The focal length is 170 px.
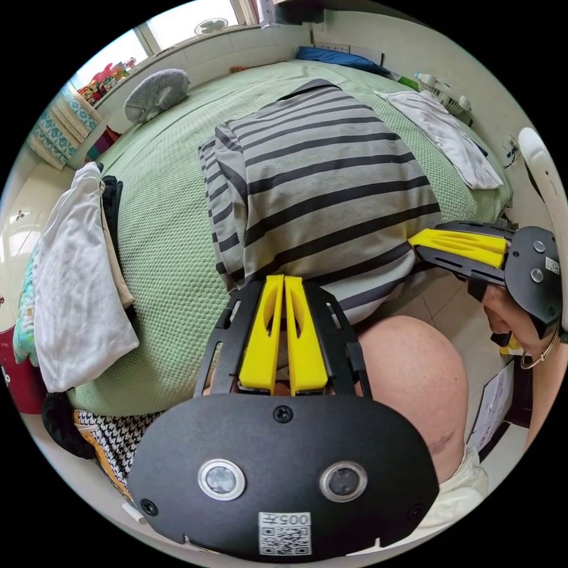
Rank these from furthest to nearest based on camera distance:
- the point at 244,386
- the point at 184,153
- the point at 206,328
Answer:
the point at 184,153 > the point at 206,328 > the point at 244,386

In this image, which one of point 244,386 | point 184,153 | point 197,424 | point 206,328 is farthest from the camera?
point 184,153

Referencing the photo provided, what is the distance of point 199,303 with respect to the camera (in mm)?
182

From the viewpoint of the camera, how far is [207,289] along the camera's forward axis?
18.2 centimetres

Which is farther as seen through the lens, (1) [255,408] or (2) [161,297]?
(2) [161,297]

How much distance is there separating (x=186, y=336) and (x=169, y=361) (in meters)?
0.055

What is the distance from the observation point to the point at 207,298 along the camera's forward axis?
182 mm

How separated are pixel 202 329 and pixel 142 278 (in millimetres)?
138

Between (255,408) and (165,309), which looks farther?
(165,309)

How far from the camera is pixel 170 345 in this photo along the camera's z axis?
18.5cm

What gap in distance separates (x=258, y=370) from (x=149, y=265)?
245 mm

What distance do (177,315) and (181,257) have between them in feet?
0.244

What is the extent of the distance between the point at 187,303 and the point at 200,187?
0.175 m

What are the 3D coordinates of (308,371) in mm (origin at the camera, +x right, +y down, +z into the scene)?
(10, 36, 67)

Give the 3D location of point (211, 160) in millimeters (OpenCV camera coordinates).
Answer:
(-112, -191, 190)

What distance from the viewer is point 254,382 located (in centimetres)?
6.2

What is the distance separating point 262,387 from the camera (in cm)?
6.2

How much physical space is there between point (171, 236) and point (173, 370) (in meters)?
0.190

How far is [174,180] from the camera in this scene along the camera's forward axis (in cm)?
22.0

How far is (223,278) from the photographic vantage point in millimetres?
176

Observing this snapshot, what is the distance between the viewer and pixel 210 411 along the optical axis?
1.76 inches

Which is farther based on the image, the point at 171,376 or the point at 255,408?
the point at 171,376

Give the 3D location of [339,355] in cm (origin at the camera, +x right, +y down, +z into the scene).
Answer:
(2.5, 3.2, 7.3)
